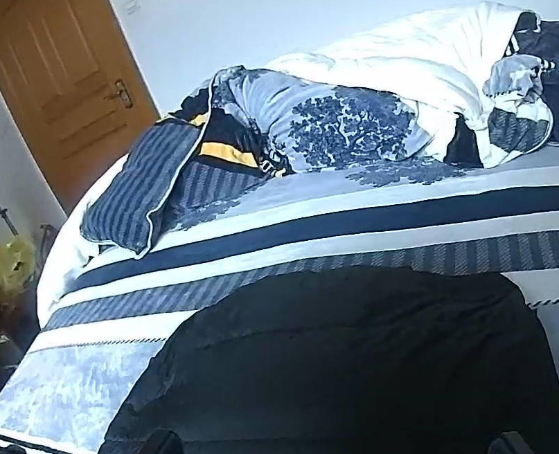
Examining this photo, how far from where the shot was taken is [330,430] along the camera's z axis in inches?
15.12

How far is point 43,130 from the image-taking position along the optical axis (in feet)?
8.087

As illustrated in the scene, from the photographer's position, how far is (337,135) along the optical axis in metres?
1.065

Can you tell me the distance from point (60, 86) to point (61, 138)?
35.3 cm

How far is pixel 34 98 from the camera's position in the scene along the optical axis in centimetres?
235.6

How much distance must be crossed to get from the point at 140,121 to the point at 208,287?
6.026 ft

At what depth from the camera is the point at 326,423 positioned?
1.278ft

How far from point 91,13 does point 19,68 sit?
2.143ft

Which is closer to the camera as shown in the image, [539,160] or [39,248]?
[539,160]

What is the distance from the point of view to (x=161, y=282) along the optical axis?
3.070 feet

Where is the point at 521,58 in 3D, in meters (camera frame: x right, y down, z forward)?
(0.565, -0.448, 0.870)

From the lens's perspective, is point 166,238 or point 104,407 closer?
point 104,407

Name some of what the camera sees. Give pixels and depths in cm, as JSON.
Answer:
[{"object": "rumpled duvet", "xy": [392, 103], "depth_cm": 99.5}]

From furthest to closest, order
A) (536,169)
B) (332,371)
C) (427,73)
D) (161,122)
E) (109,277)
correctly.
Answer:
(161,122) → (109,277) → (427,73) → (536,169) → (332,371)

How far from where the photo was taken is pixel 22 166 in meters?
2.481

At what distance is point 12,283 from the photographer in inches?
65.29

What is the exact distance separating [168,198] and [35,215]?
1.853 metres

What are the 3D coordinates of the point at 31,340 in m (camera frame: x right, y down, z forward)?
(-1.152, 0.453, 1.666)
